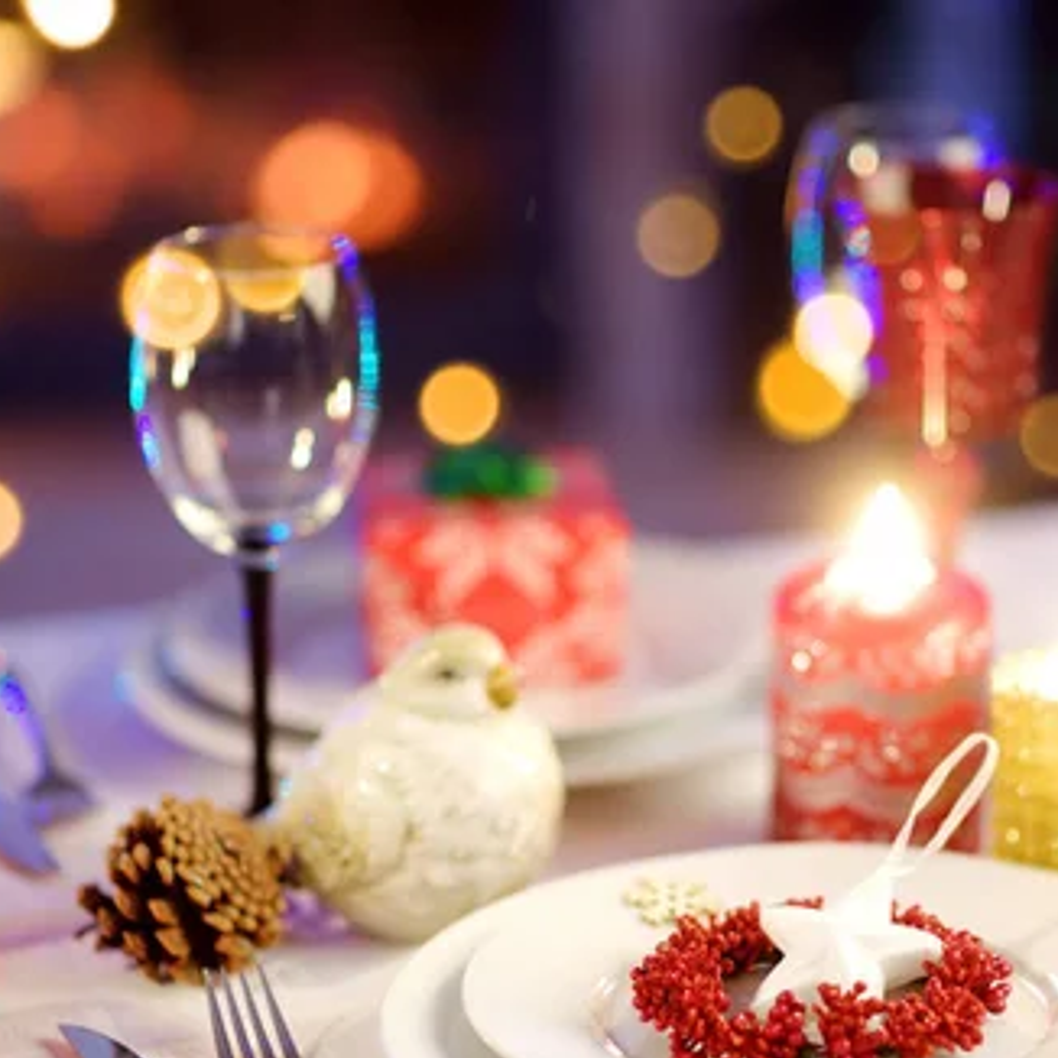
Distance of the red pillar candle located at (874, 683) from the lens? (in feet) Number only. 4.3
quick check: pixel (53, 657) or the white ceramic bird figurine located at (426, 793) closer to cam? white ceramic bird figurine located at (426, 793)
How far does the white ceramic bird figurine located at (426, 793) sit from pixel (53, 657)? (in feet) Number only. 1.3
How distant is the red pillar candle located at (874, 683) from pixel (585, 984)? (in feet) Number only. 0.6
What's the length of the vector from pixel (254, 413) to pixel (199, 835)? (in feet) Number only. 0.6
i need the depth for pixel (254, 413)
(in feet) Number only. 4.4
